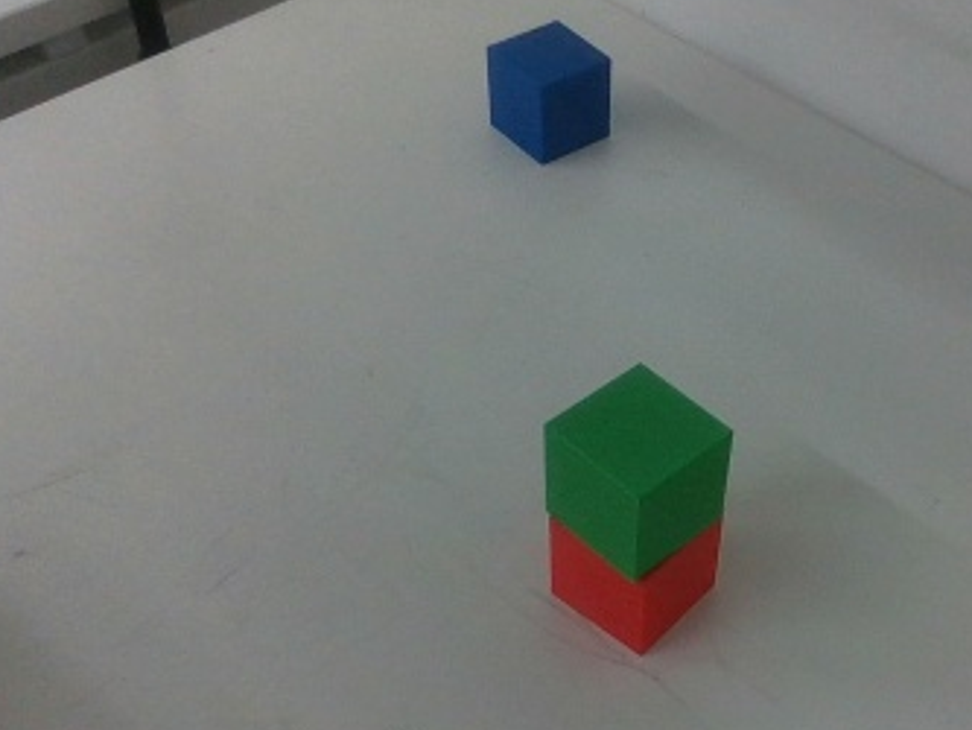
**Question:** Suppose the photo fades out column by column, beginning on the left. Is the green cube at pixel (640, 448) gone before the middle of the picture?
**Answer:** no

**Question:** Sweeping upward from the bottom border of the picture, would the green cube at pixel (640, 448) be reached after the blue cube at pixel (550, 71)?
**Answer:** no

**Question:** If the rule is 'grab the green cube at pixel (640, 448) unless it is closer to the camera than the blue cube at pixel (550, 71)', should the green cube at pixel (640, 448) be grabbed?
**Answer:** no

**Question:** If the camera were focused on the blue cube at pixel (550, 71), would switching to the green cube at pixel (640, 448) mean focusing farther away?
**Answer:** no

